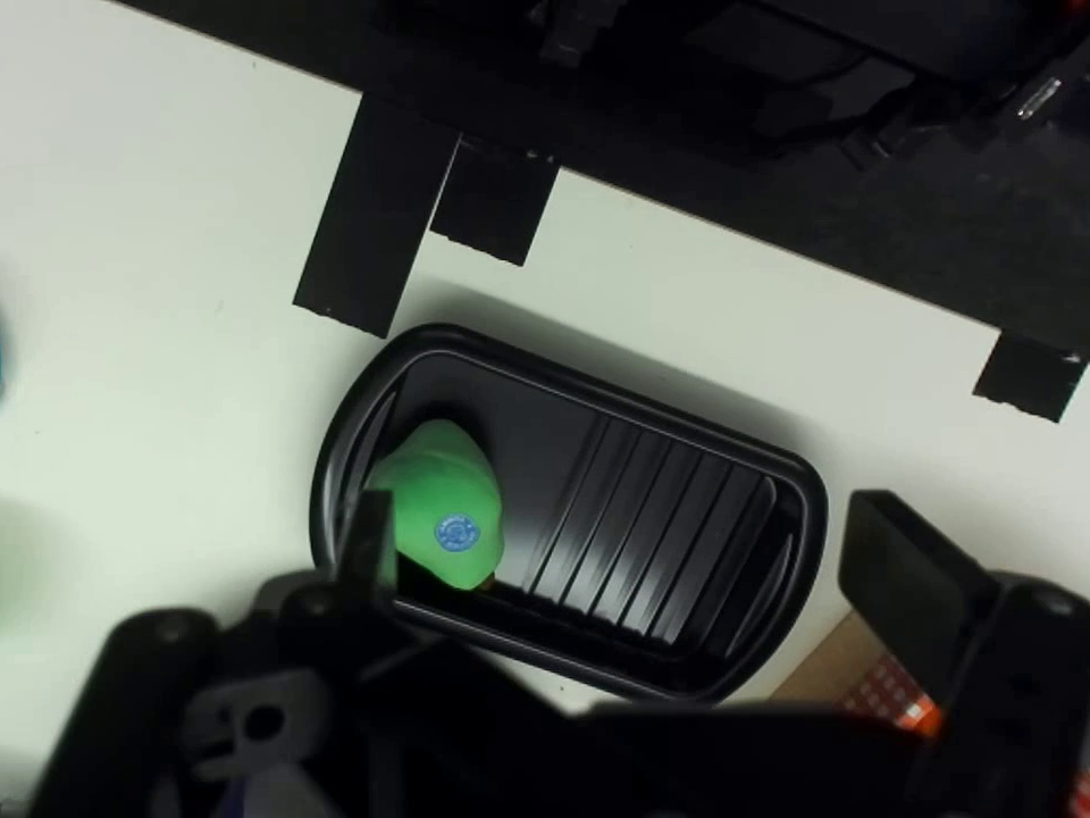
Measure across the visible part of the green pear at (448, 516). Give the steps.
Real size ≈ 8.0 cm
Edges: (409, 438), (481, 583)
Apparent size = √((481 - 409)² + (583 - 438)²) = 162 px
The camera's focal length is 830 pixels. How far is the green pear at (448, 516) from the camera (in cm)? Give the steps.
Distance from the camera = focal length × real size / apparent size = 830 × 8.0 / 162 = 41.0 cm
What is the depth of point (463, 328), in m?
0.396
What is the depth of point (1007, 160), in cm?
89.1
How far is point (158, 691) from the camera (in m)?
0.096
